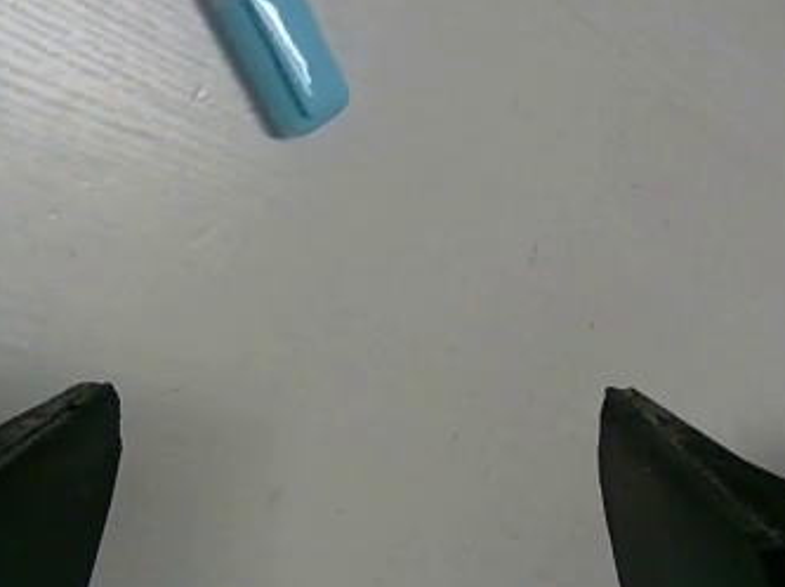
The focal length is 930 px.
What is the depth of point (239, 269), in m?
0.27
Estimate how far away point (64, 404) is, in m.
0.13
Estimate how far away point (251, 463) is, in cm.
27.7
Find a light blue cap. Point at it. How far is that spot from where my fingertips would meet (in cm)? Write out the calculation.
Where the fingertips would meet: pixel (354, 408), depth ≈ 14.9 cm
Light blue cap: pixel (267, 22), depth ≈ 24.4 cm
Forward = object depth - fingertip depth = 24.4 - 14.9 = 9.5 cm
Right of the fingertips ≈ -2.6 cm
Down from the fingertips ≈ -9.1 cm
Distance = √(forward² + right² + down²) = √(9.5² + (-2.6)² + (-9.1)²) = 13.4 cm
